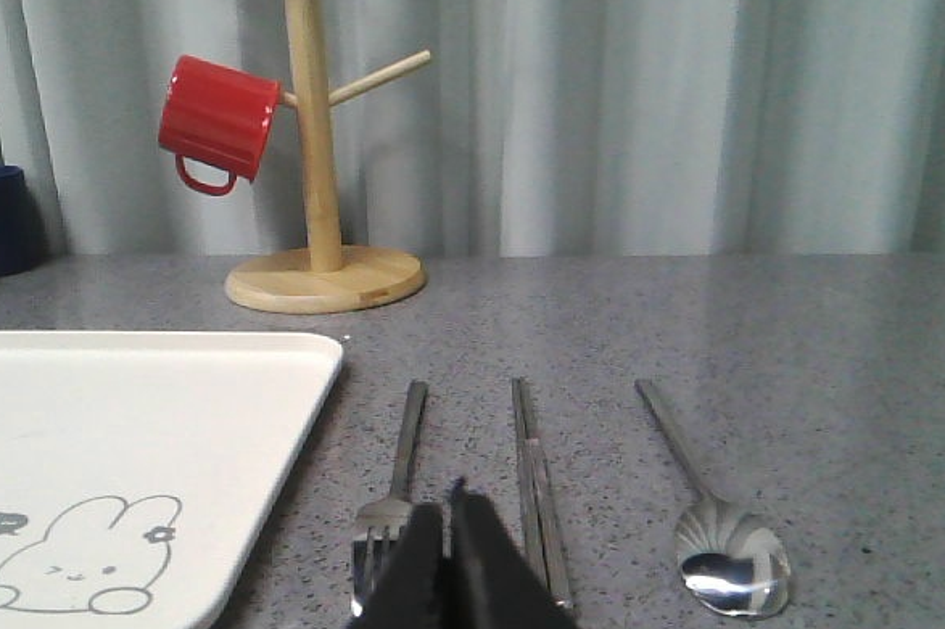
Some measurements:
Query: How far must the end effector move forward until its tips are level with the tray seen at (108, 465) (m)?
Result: Roughly 0.207 m.
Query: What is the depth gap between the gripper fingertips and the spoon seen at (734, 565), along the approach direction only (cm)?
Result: Roughly 13.0 cm.
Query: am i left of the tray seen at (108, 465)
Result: No.
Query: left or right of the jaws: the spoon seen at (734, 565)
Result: Right.
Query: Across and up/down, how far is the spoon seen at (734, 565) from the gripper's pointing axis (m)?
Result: Right 0.097 m; down 0.095 m.
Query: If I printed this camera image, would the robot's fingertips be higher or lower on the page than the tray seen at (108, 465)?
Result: Lower.
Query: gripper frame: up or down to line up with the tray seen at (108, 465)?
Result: Down.
